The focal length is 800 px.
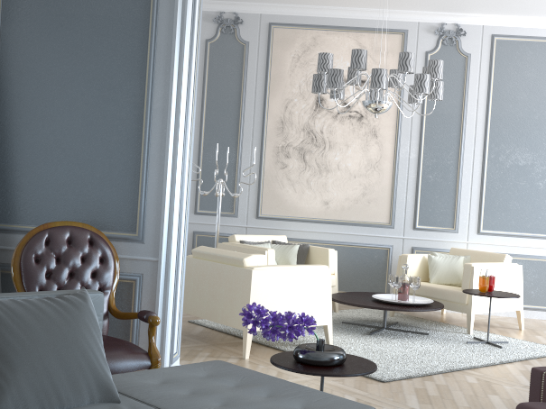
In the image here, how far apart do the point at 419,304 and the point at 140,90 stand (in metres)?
3.01

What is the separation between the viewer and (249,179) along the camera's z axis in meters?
7.54

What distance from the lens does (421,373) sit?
4.69 meters

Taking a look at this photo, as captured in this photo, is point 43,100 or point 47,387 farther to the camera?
point 43,100

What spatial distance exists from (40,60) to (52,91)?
163 millimetres

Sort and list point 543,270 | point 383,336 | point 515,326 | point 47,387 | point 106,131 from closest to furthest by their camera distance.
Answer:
point 47,387
point 106,131
point 383,336
point 515,326
point 543,270

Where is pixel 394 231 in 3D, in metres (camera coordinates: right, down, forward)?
(1.13, 0.26, 7.40)

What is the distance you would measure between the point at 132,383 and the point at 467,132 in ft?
17.4

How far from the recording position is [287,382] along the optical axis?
2823 millimetres

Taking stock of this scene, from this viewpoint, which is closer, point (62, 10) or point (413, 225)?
point (62, 10)

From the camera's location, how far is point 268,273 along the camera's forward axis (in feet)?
16.3

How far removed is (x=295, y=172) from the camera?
7487 millimetres

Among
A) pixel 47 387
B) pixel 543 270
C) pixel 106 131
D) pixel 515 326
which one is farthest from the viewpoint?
pixel 543 270

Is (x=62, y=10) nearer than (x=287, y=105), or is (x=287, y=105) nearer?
(x=62, y=10)

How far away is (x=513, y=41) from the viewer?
726 centimetres

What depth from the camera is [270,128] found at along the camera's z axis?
24.6 feet

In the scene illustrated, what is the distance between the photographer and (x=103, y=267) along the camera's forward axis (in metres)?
3.77

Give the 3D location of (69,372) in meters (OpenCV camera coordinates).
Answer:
(-0.59, 0.49, 2.33)

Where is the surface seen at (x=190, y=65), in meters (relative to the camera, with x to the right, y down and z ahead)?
(-0.41, -0.69, 3.98)

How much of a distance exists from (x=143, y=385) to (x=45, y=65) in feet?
6.36

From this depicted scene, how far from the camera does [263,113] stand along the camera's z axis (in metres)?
7.51

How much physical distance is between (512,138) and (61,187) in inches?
183

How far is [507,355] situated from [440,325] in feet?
3.61
